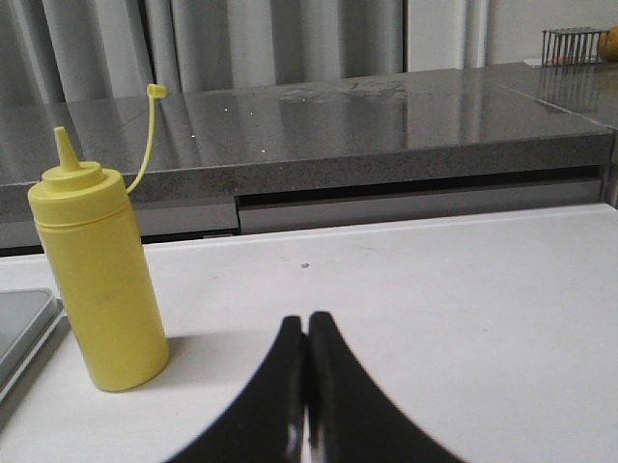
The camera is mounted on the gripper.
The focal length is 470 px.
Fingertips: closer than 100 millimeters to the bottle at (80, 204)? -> no
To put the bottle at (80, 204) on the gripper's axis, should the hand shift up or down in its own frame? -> down
